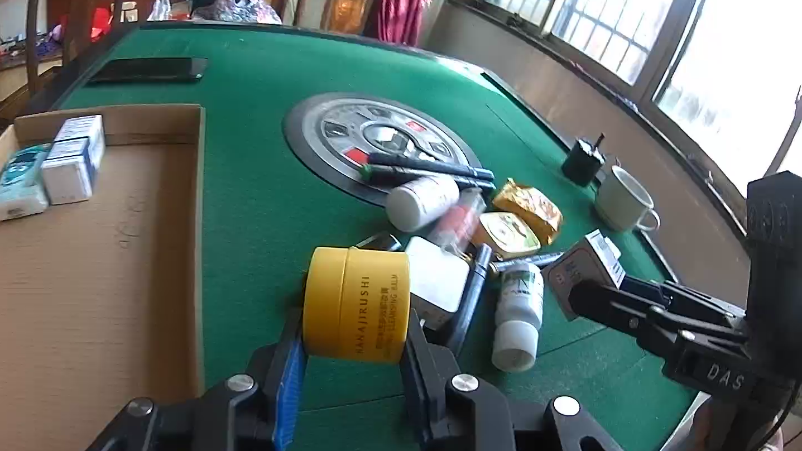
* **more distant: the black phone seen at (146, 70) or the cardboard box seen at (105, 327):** The black phone.
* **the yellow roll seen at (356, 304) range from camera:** 4 inches.
